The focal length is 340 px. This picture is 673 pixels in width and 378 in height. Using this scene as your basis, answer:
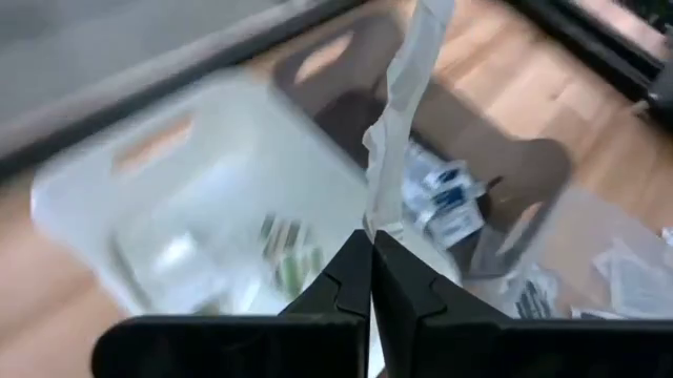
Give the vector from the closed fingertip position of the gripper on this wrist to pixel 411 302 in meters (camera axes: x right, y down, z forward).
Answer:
(0.003, 0.002, -0.046)

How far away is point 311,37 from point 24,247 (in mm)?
296

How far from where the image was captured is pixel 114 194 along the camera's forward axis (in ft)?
0.678

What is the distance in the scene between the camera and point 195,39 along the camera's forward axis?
0.327 meters

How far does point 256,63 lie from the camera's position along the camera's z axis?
0.322m

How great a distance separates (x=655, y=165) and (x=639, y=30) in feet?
0.751

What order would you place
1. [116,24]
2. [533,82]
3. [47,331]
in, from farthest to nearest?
[533,82] → [116,24] → [47,331]

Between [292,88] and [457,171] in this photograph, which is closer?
[292,88]

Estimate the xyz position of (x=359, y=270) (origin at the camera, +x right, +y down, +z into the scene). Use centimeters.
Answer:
(0.4, 1.8, 7.7)

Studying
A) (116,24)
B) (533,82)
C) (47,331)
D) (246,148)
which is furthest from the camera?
(533,82)

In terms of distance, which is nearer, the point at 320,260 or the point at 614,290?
the point at 320,260

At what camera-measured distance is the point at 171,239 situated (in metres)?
0.225

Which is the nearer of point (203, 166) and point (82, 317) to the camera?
point (82, 317)

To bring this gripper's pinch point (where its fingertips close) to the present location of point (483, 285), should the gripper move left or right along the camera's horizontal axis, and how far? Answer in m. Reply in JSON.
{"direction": "right", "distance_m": 0.101}

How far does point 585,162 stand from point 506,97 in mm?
107

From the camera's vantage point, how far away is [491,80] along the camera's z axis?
38.3 cm

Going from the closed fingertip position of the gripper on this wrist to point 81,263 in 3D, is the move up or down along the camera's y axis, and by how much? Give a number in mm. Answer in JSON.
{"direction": "down", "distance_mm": 28}

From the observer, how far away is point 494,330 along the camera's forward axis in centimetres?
3.7

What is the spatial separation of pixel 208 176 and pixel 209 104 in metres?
0.066

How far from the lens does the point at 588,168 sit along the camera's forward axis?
352mm

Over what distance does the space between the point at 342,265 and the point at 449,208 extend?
0.224m

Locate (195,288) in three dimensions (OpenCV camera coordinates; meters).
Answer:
(-0.088, 0.058, 0.206)

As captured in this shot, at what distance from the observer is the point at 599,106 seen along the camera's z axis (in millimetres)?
399

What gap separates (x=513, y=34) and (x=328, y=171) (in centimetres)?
36.4

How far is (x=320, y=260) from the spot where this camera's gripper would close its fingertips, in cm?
14.2

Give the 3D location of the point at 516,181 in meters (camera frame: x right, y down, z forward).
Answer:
(0.146, -0.009, 0.279)

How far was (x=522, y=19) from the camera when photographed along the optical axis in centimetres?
44.6
